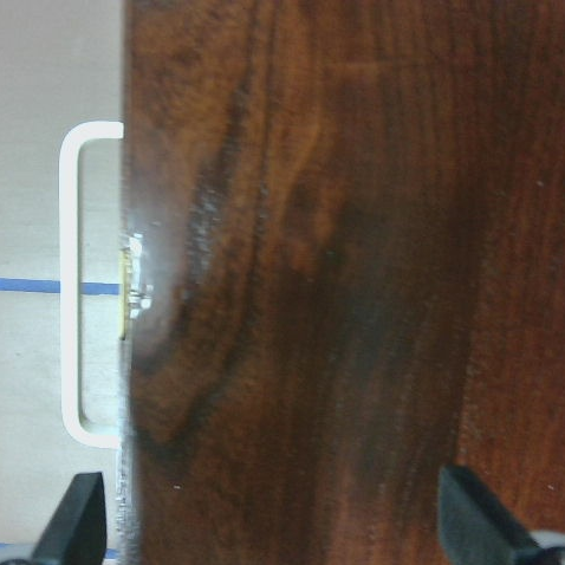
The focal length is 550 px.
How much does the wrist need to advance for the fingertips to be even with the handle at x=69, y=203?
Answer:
285 millimetres
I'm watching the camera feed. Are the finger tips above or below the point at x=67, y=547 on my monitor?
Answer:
above
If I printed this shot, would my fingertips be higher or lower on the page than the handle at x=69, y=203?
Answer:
lower
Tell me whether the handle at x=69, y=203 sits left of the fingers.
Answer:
yes
